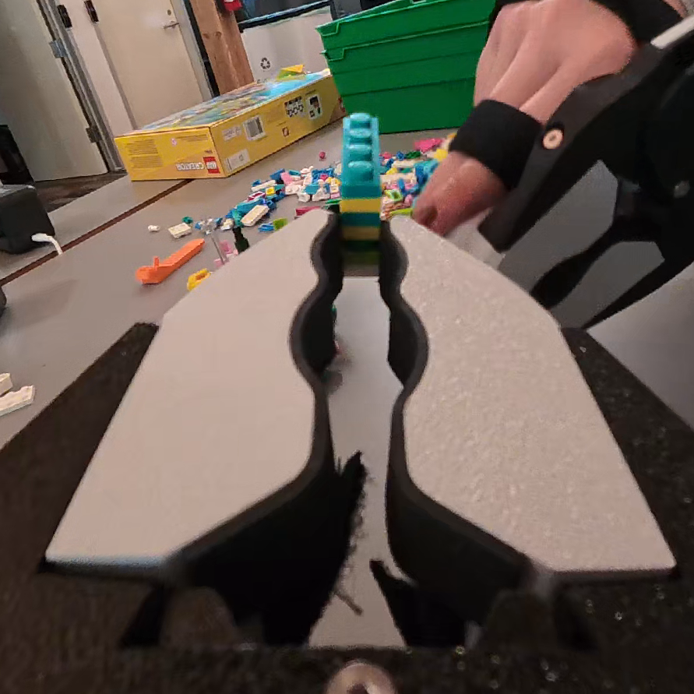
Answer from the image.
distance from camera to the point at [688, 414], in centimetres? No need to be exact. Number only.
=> 23
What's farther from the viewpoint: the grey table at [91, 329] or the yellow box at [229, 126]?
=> yellow box
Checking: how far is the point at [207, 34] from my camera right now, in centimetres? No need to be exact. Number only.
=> 363
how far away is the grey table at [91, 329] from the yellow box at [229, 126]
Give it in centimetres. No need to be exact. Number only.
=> 36
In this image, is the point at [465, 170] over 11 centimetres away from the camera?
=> yep
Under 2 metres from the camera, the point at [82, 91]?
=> nope
